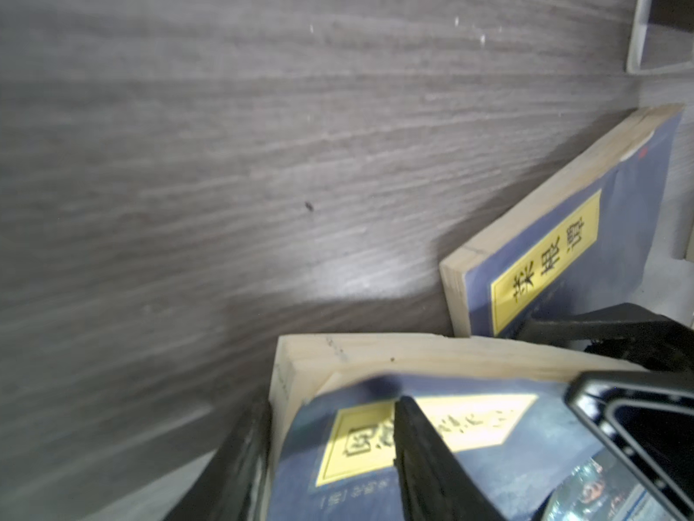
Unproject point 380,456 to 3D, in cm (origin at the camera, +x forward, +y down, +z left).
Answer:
(10.4, 6.3, -1.1)

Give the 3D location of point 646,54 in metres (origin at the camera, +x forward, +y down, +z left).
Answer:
(0.182, -0.117, -0.182)

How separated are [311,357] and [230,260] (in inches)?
1.40

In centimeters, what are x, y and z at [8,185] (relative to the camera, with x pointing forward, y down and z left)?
(5.4, -1.4, 6.8)

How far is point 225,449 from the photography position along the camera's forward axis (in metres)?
0.070

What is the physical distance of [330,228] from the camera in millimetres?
95

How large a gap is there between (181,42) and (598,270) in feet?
0.792

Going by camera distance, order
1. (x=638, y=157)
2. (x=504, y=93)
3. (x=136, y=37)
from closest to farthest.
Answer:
(x=136, y=37) → (x=504, y=93) → (x=638, y=157)

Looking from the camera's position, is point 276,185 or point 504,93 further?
point 504,93

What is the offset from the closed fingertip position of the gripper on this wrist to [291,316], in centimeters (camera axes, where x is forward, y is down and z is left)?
(-0.1, -3.0, 1.2)

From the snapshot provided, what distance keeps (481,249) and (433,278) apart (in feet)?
0.075

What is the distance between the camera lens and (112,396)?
7.3 centimetres

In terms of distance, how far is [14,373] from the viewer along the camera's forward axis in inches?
2.42

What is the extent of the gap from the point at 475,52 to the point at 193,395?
146mm

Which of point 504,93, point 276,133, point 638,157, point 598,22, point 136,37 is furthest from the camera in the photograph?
point 638,157

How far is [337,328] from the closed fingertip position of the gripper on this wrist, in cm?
2.7

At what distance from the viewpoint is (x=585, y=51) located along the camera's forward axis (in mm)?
147

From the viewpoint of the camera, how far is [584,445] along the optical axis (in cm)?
15.8

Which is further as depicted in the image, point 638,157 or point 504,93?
point 638,157

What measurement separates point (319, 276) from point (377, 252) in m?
0.024

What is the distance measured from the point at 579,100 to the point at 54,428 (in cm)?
24.1

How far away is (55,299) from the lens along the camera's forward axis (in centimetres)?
6.2

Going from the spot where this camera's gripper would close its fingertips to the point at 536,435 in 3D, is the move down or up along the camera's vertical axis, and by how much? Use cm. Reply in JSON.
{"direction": "down", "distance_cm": 2.5}

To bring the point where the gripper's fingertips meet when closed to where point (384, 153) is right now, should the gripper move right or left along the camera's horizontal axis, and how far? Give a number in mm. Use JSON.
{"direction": "right", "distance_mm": 18}

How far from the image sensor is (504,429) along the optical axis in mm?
124

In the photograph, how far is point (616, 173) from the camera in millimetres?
164
